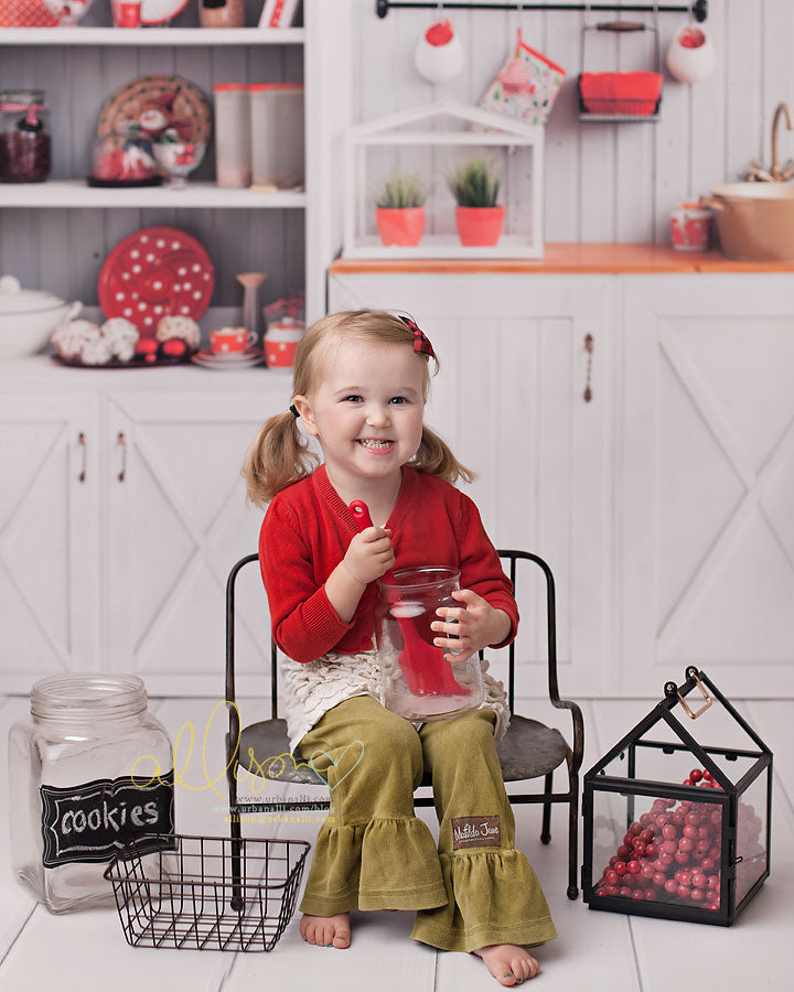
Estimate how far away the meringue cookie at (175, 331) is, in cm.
338.3
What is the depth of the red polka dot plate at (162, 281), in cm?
349.6
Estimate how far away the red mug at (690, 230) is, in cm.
343.4
